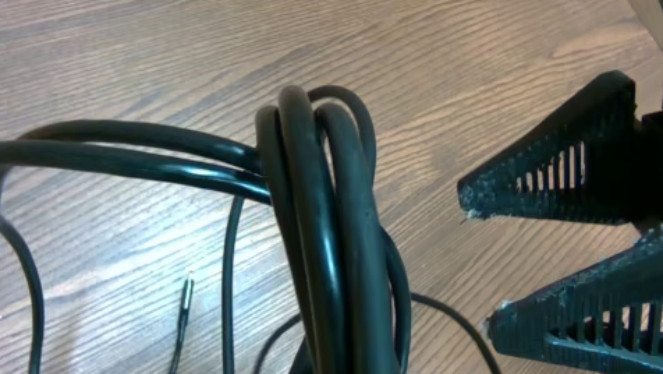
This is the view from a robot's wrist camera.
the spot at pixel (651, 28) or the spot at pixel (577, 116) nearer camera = The spot at pixel (577, 116).
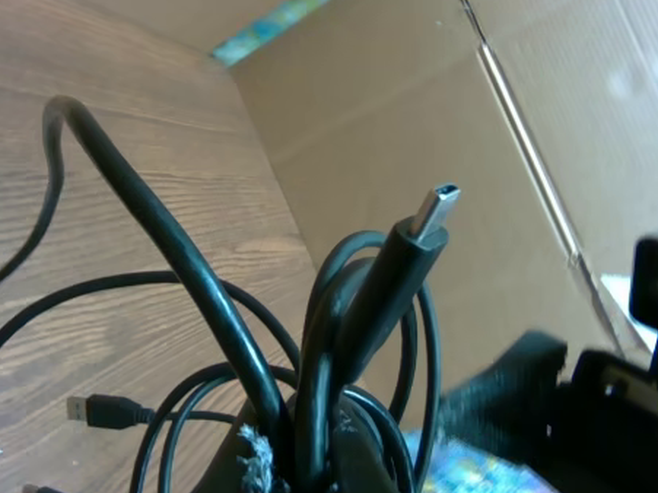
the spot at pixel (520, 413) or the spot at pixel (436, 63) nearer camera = The spot at pixel (520, 413).
